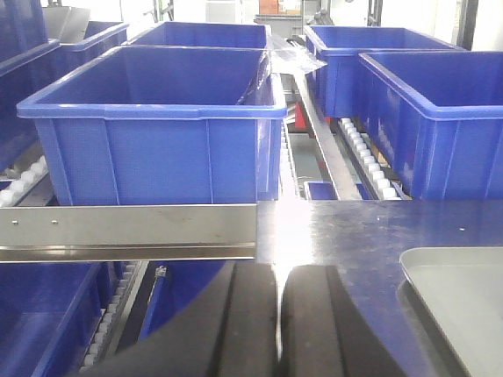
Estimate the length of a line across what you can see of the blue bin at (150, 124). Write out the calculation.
True size ≈ 32.0 cm
Opposite edges: (37, 126), (281, 123)
Size in pixels = √((281 - 37)² + (126 - 123)²) = 244 px
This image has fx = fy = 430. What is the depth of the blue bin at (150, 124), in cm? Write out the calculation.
Depth = focal length × true size / size in pixels = 430 × 32.0 / 244 = 56.4 cm
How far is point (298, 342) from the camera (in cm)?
8.4
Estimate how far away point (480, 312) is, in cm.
36.9
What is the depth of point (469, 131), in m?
0.600
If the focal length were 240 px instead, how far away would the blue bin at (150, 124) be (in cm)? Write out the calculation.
Depth = focal length × true size / size in pixels = 240 × 32.0 / 244 = 31.5 cm
